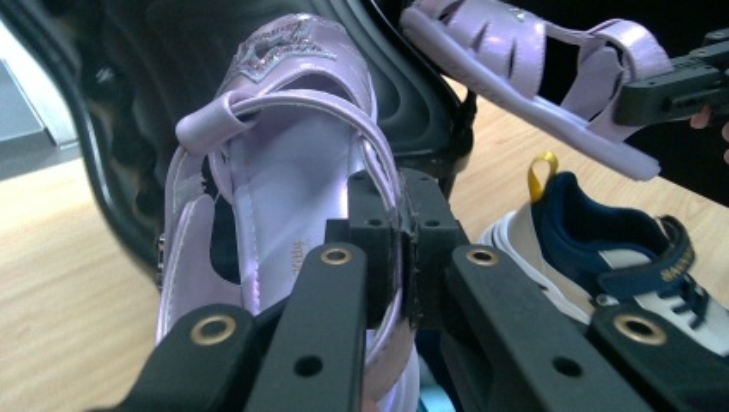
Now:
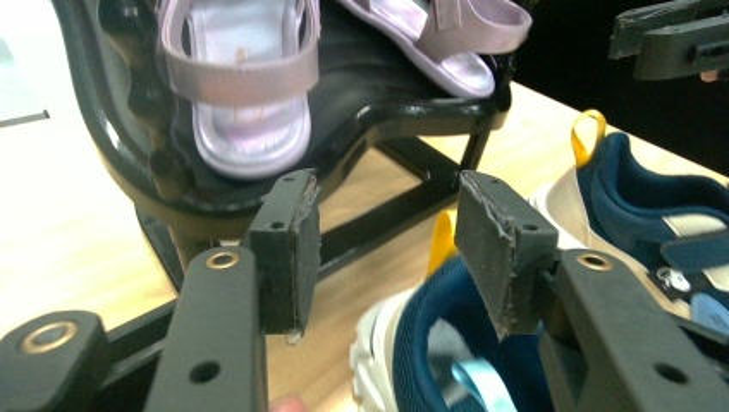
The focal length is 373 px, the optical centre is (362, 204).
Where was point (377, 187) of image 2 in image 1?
hidden
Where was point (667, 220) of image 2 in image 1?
[603, 254]
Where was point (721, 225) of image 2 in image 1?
[646, 259]
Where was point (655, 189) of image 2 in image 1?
[599, 222]
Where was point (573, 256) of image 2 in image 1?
on the gripper
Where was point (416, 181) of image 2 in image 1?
hidden
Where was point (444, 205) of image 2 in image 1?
hidden
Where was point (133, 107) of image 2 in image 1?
[137, 204]
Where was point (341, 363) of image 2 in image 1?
hidden
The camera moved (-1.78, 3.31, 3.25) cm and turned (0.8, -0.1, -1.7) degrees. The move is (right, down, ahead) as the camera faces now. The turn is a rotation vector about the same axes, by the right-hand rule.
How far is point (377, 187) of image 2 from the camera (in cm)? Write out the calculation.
Same point in image 1: hidden, so can't triangulate
Depth ~ 34.5 cm
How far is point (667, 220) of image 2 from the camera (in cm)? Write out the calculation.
Same point in image 1: (603, 254)
Lens distortion: small
Corrected for the turn = (603, 254) rotated by (-0.8, 0.1, 1.7) degrees = (603, 267)
Parallax in x = 603 - 667 = -64 px
Pixels from centre = 603 - 362 = 241 px
Depth = (focal length * move right - pixels from centre * move ahead) / parallax = (373 * (-1.78) - 241 * 3.25) / (-64) = (-663.94 - 783.25) / (-64) = -1447.19 / (-64) = 22.6 cm
